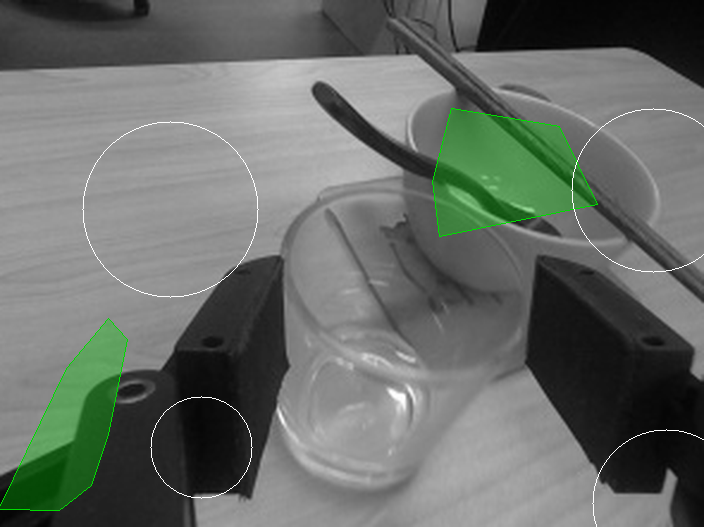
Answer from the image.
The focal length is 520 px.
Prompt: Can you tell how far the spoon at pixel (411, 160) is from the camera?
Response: 18.4 centimeters.

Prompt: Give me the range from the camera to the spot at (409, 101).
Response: 39.9 centimeters.

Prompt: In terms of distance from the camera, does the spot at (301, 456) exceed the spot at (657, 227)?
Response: No.

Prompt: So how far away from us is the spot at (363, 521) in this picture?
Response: 17.9 centimeters.

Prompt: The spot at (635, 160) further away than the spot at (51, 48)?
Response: No.

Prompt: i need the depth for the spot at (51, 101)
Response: 31.4 centimeters.

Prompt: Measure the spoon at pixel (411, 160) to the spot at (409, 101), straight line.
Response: 23.3 centimeters.

